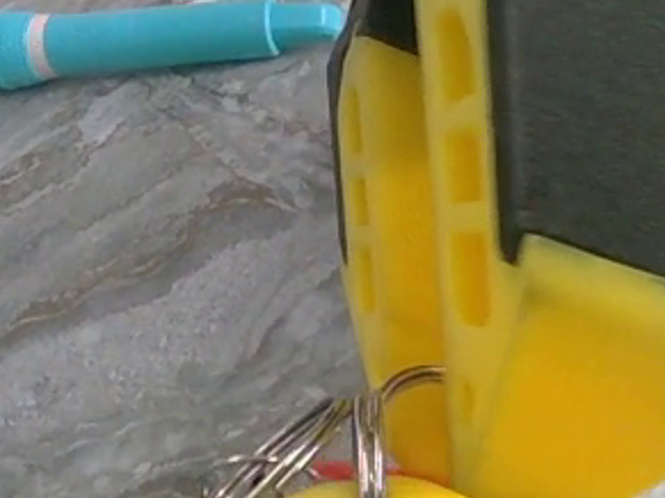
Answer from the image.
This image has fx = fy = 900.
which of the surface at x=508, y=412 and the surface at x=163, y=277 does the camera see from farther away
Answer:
surface at x=163, y=277
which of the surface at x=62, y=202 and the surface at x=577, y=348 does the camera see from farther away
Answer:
surface at x=62, y=202
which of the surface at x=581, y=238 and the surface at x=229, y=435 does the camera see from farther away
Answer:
surface at x=229, y=435
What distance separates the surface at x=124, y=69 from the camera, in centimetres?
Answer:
50.7
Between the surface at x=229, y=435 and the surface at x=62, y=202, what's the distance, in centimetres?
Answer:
17.9
